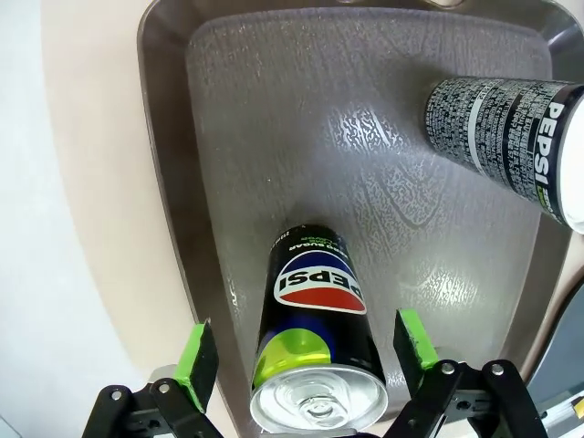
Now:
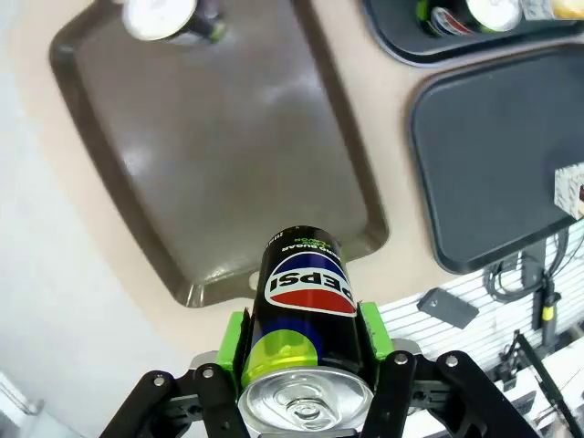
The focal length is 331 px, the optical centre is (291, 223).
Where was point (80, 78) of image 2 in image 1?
[198, 95]
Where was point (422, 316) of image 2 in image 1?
hidden
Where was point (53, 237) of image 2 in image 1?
[16, 221]
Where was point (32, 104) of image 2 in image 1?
[68, 98]
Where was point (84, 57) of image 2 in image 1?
[220, 59]
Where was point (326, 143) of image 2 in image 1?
[501, 314]
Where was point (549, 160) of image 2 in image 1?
out of view
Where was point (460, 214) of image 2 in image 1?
[547, 376]
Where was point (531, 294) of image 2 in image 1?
hidden
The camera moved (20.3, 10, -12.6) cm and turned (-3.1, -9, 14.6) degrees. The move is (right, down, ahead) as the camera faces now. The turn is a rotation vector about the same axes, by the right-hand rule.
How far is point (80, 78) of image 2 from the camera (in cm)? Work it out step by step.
In image 1: (198, 95)
Lens distortion: too large to triangulate
Depth ≈ 30.5 cm
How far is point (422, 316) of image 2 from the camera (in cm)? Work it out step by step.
In image 1: hidden, so can't triangulate
Depth ≈ 63.8 cm
